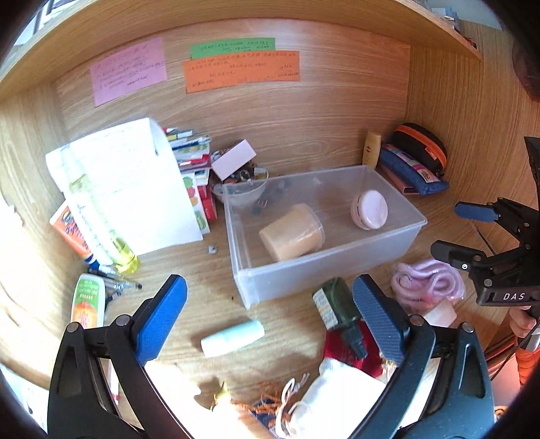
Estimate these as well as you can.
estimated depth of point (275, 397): 15.0 centimeters
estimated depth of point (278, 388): 15.9 centimeters
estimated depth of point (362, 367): 15.3 centimeters
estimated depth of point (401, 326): 6.1 centimeters
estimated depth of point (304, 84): 33.5 centimeters
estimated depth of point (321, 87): 34.5 centimeters
